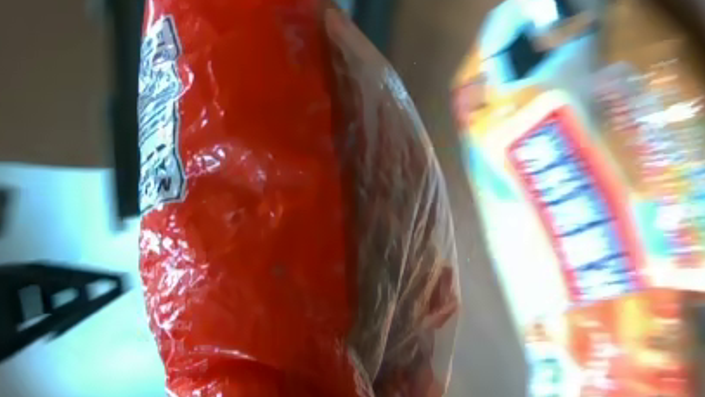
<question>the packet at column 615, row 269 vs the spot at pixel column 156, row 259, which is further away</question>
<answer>packet at column 615, row 269</answer>
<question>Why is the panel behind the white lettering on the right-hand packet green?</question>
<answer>It's blue, not green.</answer>
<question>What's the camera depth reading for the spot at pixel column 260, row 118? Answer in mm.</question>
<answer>76</answer>
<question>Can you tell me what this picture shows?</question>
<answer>It is a blurry close-up of a shiny red plastic packet with a clear section, with another colourful packet out of focus to its right.</answer>
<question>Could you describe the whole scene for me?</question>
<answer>A glossy red and see-through plastic packet fills the middle of the view, very close to the camera. To the right is a blurry, multicoloured packet with white lettering on a blue panel edged in red. The left side has a bright pale area and some dark shapes, and the rest of the background is a blurry brownish grey.</answer>
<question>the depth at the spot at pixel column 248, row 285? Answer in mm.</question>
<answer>70</answer>
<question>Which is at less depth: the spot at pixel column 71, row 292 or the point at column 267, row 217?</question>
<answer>point at column 267, row 217</answer>
